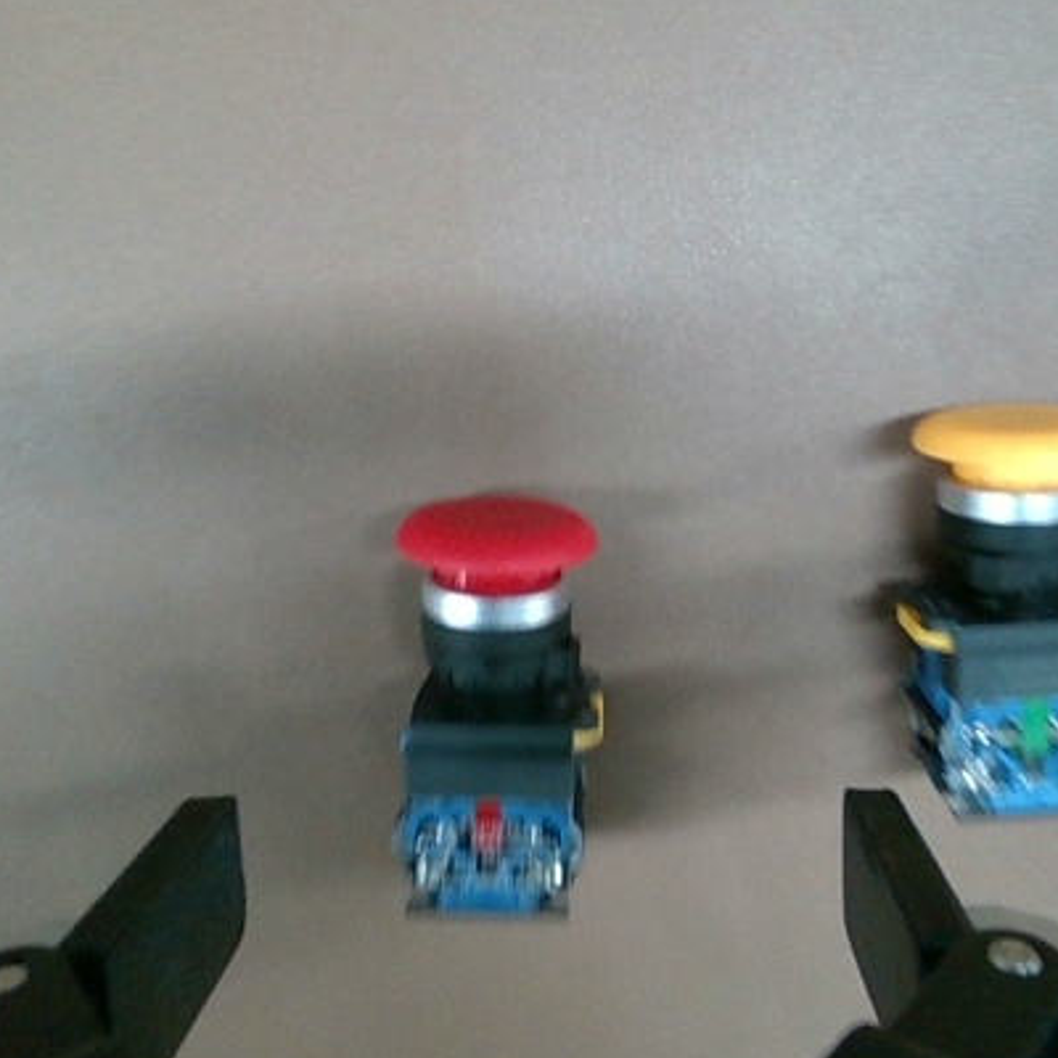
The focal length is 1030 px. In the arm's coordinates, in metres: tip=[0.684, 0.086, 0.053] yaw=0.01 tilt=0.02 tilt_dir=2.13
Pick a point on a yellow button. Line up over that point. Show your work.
Yellow button: pixel (993, 445)
Spot straight below the gripper: (552, 737)
Error right in the image ≈ 0.083 m
Error up in the image ≈ 0.054 m
Image right, in the arm's axes = (cos(yaw), sin(yaw)) = (cos(0.01), sin(0.01)) = (1.000, 0.010)
Image up, in the arm's axes = (-sin(yaw), cos(yaw)) = (-0.010, 1.000)
Move = error right × image right + error up × image up = 0.083 × (1.000, 0.010) + 0.054 × (-0.010, 1.000) = (0.082, 0.055) m
New position = tip + move = (0.684, 0.086) + (0.082, 0.055) = (0.766, 0.141) m
Distance to move = √(0.082² + 0.055²) = 0.099 m
Already lined up (within 0.02 m)? 0.099 ≥ 0.02, so no
